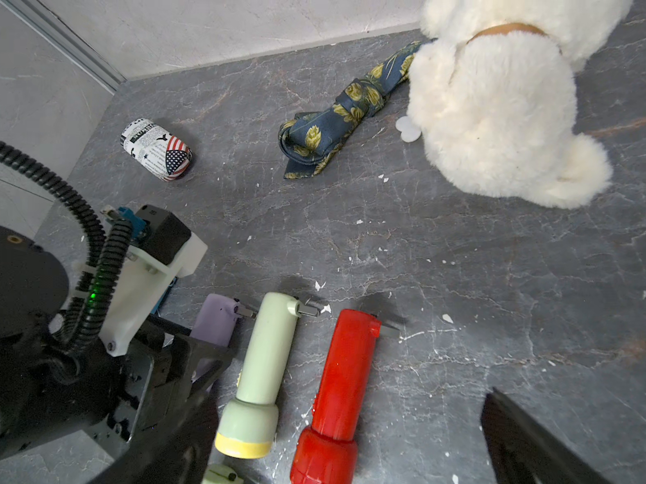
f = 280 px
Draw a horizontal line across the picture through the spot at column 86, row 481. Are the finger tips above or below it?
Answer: above
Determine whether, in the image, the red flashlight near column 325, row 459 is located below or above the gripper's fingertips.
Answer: below
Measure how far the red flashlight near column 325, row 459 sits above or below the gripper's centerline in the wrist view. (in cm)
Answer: 11.9 down
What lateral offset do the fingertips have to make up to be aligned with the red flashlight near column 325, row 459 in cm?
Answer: 2.0 to the left
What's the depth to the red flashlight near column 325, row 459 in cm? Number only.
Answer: 18.9
